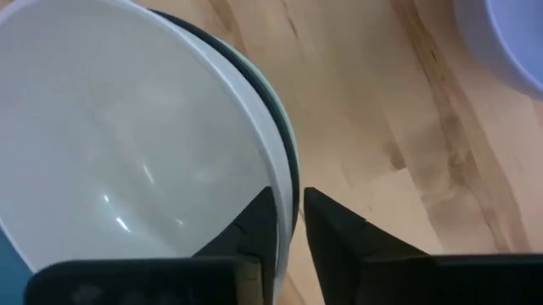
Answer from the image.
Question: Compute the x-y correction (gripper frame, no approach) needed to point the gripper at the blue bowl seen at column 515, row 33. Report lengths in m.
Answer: Move the gripper 0.141 m right and 0.065 m up.

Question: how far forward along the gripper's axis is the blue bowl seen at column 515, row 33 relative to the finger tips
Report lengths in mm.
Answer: Close to 90 mm.

